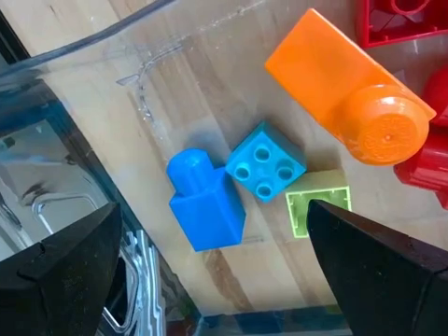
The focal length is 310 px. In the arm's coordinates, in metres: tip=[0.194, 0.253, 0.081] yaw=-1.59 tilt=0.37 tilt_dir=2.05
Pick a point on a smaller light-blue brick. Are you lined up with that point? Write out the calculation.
Smaller light-blue brick: pixel (266, 164)
Spot straight below the gripper: (253, 142)
Gap right in the image ≈ 0.008 m
Gap up in the image ≈ -0.012 m
Image right, in the arm's axes = (cos(yaw), sin(yaw)) = (cos(-1.59), sin(-1.59)) = (-0.019, -1.000)
Image up, in the arm's axes = (-sin(yaw), cos(yaw)) = (1.000, -0.019)
Move = gap right × image right + gap up × image up = 0.008 × (-0.019, -1.000) + (-0.012) × (1.000, -0.019) = (-0.012, -0.008) m
New position = tip + move = (0.194, 0.253) + (-0.012, -0.008) = (0.182, 0.245) m
Length of the move = √((-0.012)² + (-0.008)²) = 0.014 m
Lined up (within 0.02 m)? 0.014 < 0.02, so yes
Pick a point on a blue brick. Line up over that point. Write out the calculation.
Blue brick: pixel (206, 205)
Spot straight below the gripper: (253, 142)
Gap right in the image ≈ -0.020 m
Gap up in the image ≈ -0.038 m
Image right, in the arm's axes = (cos(yaw), sin(yaw)) = (cos(-1.59), sin(-1.59)) = (-0.019, -1.000)
Image up, in the arm's axes = (-sin(yaw), cos(yaw)) = (1.000, -0.019)
Move = gap right × image right + gap up × image up = -0.020 × (-0.019, -1.000) + (-0.038) × (1.000, -0.019) = (-0.038, 0.021) m
New position = tip + move = (0.194, 0.253) + (-0.038, 0.021) = (0.156, 0.274) m
Length of the move = √((-0.038)² + 0.021²) = 0.043 m
Lined up to begin with (within 0.02 m)? 0.043 ≥ 0.02, so no
